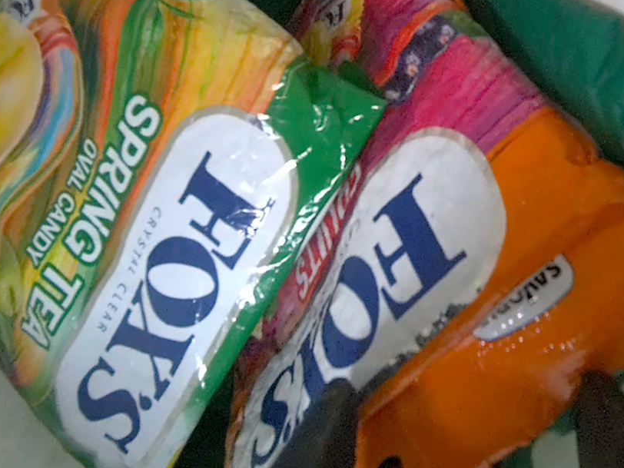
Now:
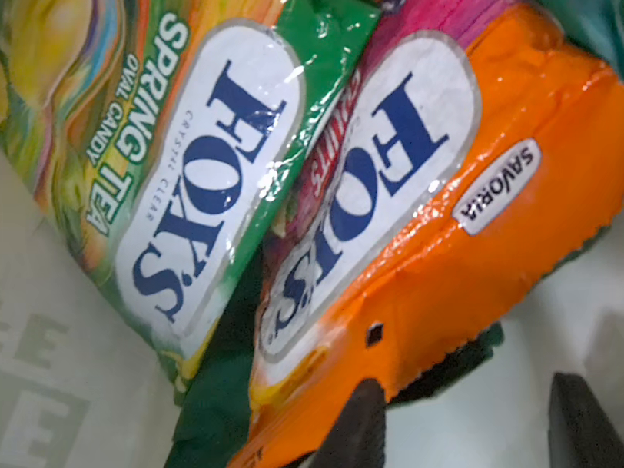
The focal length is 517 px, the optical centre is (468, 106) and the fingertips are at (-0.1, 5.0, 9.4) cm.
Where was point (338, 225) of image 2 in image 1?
[331, 347]
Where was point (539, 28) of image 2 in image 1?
[570, 138]
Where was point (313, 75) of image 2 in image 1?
[307, 171]
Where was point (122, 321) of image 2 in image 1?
[60, 446]
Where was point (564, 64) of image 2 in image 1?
[604, 184]
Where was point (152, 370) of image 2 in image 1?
out of view
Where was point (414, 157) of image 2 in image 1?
[424, 275]
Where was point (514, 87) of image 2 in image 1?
[546, 204]
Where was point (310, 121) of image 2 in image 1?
[302, 222]
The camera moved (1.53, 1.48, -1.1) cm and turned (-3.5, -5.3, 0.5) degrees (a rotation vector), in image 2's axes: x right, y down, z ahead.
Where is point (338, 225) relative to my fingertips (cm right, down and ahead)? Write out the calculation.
Same point in image 1: (331, 347)
Lens distortion: small
Without the rotation = (331, 347) rotated by (3.5, 5.3, -0.5) degrees = (386, 306)
Shift in y = 306 - 225 = 81 px
Pixels from centre = 306 - 106 = 200 px
Depth = (focal length * move down - pixels from centre * move ahead) / shift = (517 * 1.48 - 200 * (-1.1)) / 81 = (765.16 - (-220)) / 81 = 985.16 / 81 = 12.2 cm
Right of the camera ~ -3.1 cm
Down from the camera ~ 2.6 cm
From the fingertips = (right, down, depth) - fingertips = (-3.1, 2.6, 12.2) - (-0.1, 5.0, 9.4) = (-3.0, -2.4, 2.8) cm
Between the fingers? no
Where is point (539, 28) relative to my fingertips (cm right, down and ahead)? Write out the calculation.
Same point in image 1: (570, 138)
Lens distortion: small
Without the rotation = (570, 138) rotated by (3.5, 5.3, -0.5) degrees = (621, 106)
Shift in x = 621 - 539 = 82 px
Pixels from centre = 621 - 468 = 153 px
Depth = (focal length * move right - pixels from centre * move ahead) / shift = (517 * 1.53 - 153 * (-1.1)) / 82 = (791.01 - (-168.3)) / 82 = 959.31 / 82 = 11.7 cm
Right of the camera = (x - centre x) * depth / focal length = (539 - 468) * 11.7 / 517 = 1.6 cm
Down from the camera = (y - centre y) * depth / focal length = (28 - 106) * 11.7 / 517 = -1.8 cm
From the fingertips = (right, down, depth) - fingertips = (1.6, -1.8, 11.7) - (-0.1, 5.0, 9.4) = (1.7, -6.8, 2.3) cm
Between the fingers? no
